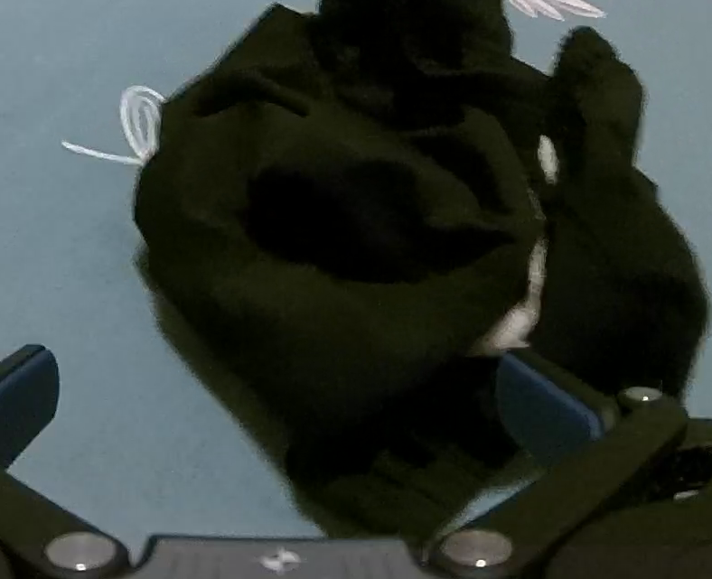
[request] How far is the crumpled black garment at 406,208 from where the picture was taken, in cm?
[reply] 23.2
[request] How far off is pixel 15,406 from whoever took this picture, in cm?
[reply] 11.5
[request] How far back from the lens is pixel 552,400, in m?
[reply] 0.120
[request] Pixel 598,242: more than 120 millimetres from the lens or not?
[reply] Yes
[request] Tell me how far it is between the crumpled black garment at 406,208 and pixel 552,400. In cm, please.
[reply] 12.4
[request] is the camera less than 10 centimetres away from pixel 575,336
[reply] No
